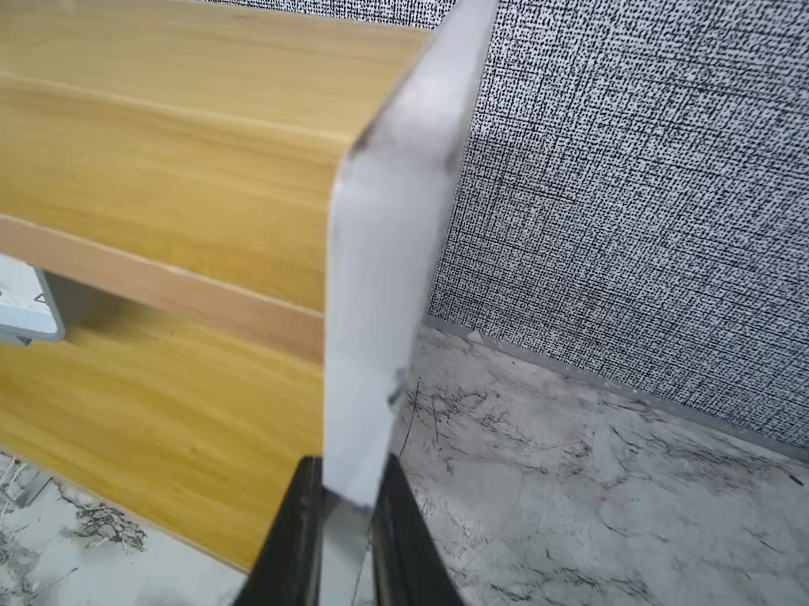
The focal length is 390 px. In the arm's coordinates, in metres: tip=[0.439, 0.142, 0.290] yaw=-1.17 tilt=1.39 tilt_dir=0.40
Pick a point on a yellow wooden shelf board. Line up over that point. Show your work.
Yellow wooden shelf board: at (160, 410)
Where the gripper would land: (350, 480)
Error right in the picture ≈ -0.115 m
Error up in the picture ≈ 0.094 m
Picture right, in the arm's axes = (cos(yaw), sin(yaw)) = (cos(-1.17), sin(-1.17)) = (0.390, -0.921)
Picture up, in the arm's axes = (-sin(yaw), cos(yaw)) = (0.921, 0.390)
Move = error right · picture right + error up · picture up = -0.115 · (0.390, -0.921) + 0.094 · (0.921, 0.390) = (0.042, 0.143) m
Goal = tip + move = (0.439, 0.142) + (0.042, 0.143) = (0.481, 0.285) m
Distance to move = √(0.042² + 0.143²) = 0.149 m
Lined up to begin with (within 0.02 m)? 0.149 ≥ 0.02, so no
